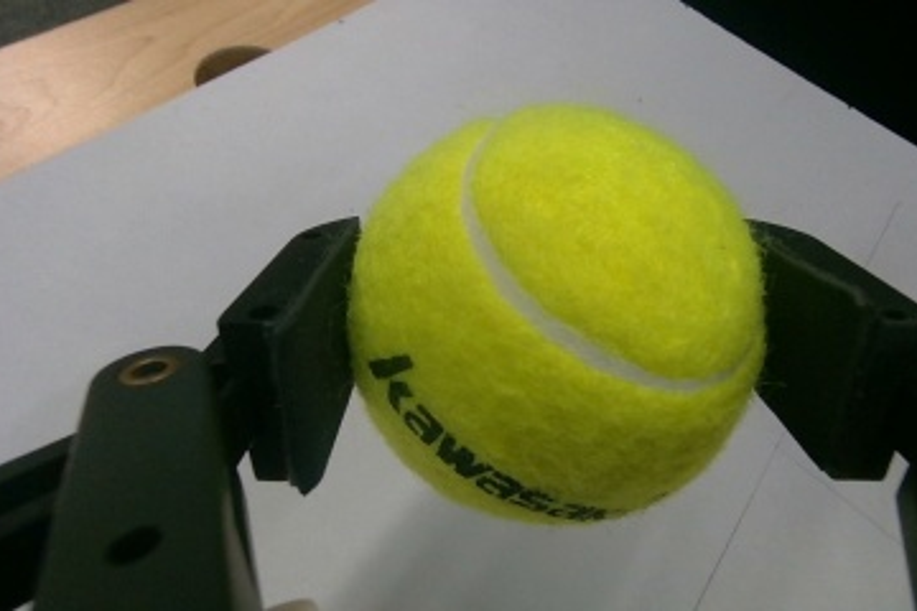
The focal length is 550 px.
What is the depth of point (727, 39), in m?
0.360
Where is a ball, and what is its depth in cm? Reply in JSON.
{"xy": [556, 311], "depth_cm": 7.1}
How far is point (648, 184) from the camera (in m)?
0.077
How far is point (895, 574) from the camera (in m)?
0.203
